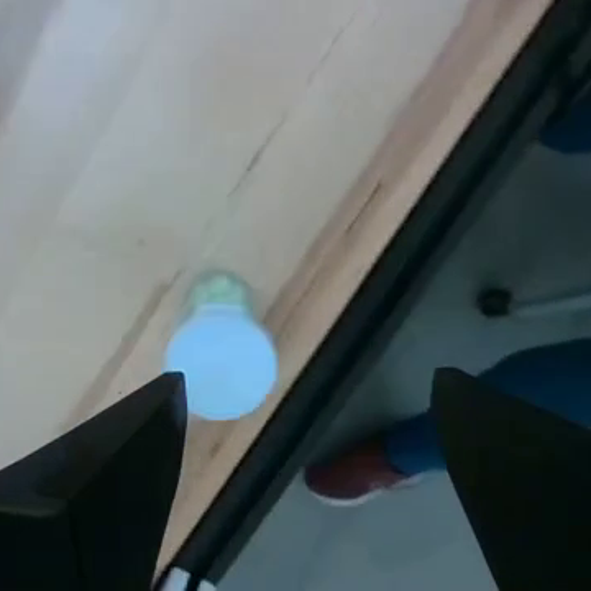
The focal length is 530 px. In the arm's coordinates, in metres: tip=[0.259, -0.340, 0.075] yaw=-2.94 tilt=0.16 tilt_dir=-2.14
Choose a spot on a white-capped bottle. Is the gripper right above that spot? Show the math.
White-capped bottle: at (219, 353)
Spot straight below the gripper: (261, 303)
Offset right in the image ≈ -0.018 m
Offset up in the image ≈ 0.003 m
Image right, in the arm's axes = (cos(yaw), sin(yaw)) = (cos(-2.94), sin(-2.94)) = (-0.980, -0.200)
Image up, in the arm's axes = (-sin(yaw), cos(yaw)) = (0.200, -0.980)
Move = offset right × image right + offset up × image up = -0.018 × (-0.980, -0.200) + 0.003 × (0.200, -0.980) = (0.018, 0.001) m
New position = tip + move = (0.259, -0.340) + (0.018, 0.001) = (0.277, -0.339) m
Distance to move = √(0.018² + 0.001²) = 0.018 m
Lined up (within 0.02 m)? 0.018 < 0.02, so yes
